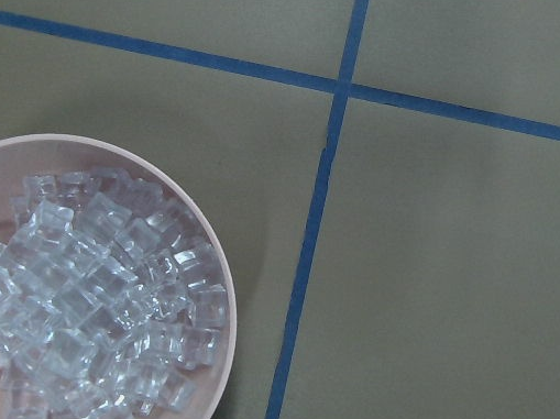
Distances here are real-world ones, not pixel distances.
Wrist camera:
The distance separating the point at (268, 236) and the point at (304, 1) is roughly 0.17 m.
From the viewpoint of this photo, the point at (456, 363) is 0.36 m away.
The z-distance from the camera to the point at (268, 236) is 0.37 m.
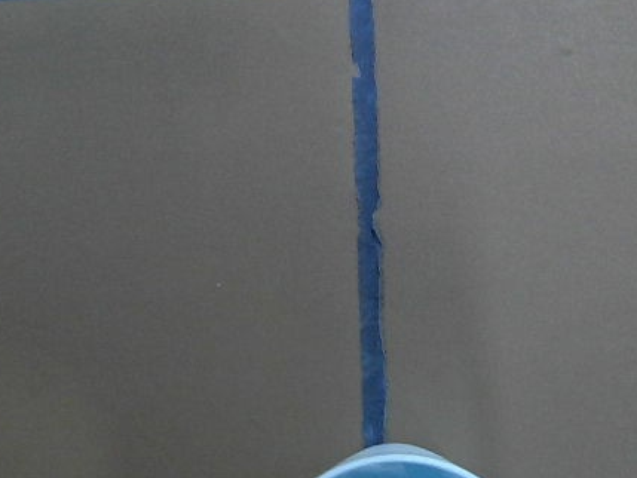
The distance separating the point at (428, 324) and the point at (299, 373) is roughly 0.05 m.
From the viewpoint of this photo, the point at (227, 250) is 0.27 m away.
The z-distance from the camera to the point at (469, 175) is 0.26 m.
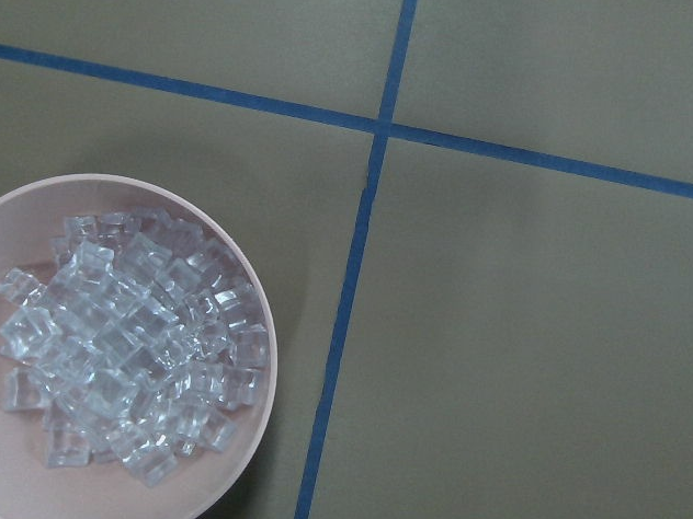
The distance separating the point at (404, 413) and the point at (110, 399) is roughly 0.20 m.
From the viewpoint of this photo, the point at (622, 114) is 0.36 m away.
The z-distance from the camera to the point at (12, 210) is 0.28 m.
